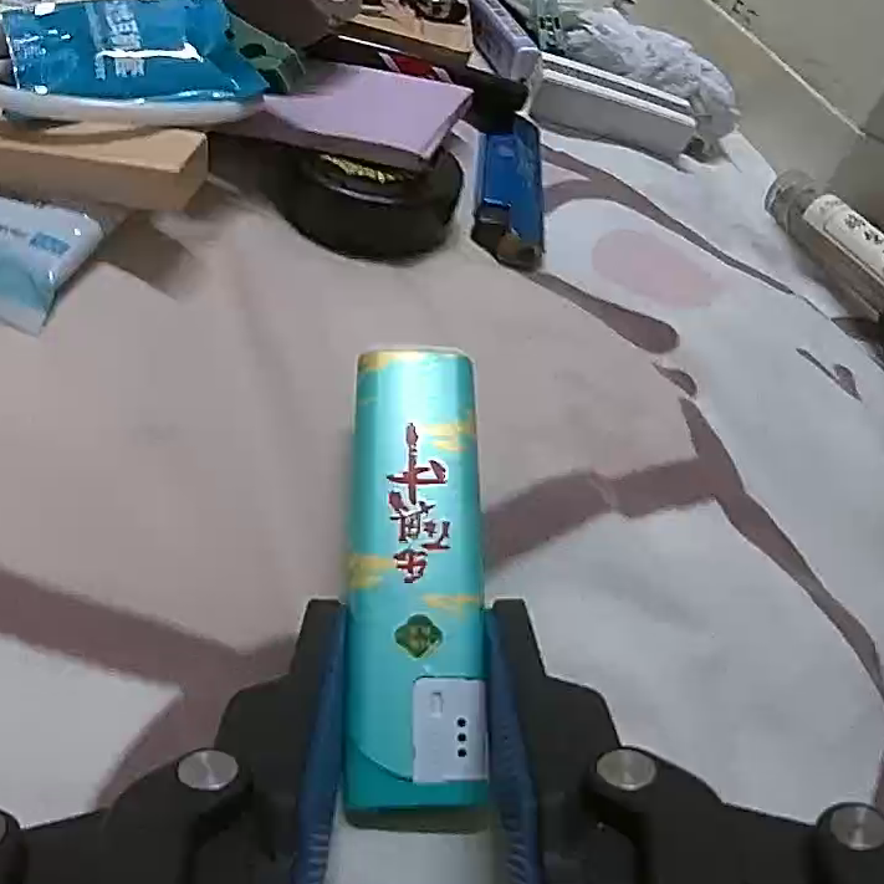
If I pad the canvas so the wood block at x=152, y=170 ends up centred, which side needs no padding, right or left? Answer: right
Which direction, right or left as seen in the image, should the teal lighter at x=414, y=484 be nudged to get it closer to the wood block at x=152, y=170? Answer: left
